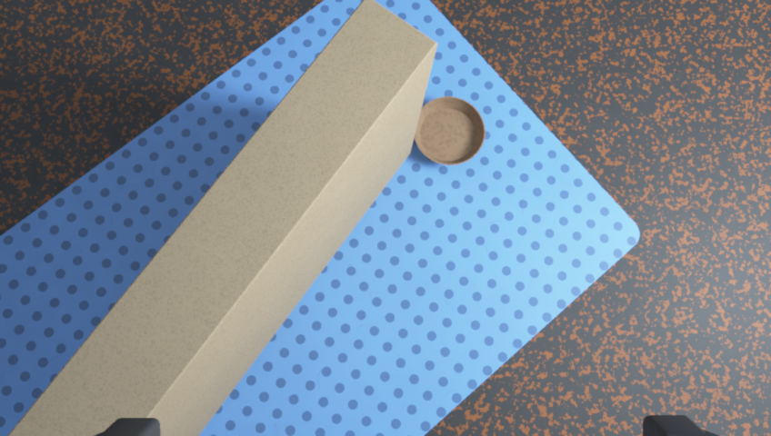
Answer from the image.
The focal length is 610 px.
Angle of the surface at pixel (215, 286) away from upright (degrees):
90
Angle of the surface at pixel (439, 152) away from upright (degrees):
89
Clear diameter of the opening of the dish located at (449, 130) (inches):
2
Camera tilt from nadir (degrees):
12
